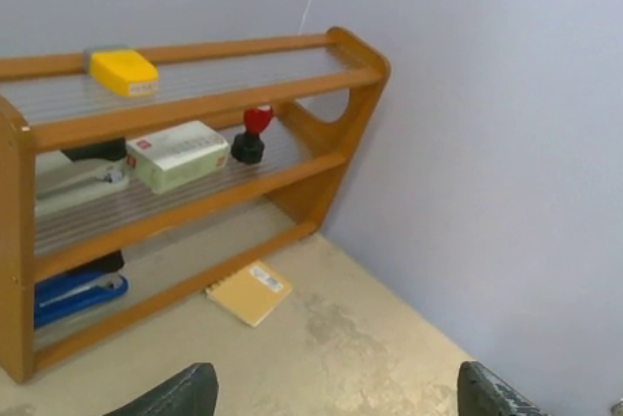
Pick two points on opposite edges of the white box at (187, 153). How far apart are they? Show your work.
Real size ≈ 11.6 cm
Edge pixels: (134, 170), (227, 141)
Size in pixels = sqrt((227 - 134)^2 + (170 - 141)^2) = 97 px
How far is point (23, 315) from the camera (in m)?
0.470
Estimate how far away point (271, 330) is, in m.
0.728
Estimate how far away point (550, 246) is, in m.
0.751
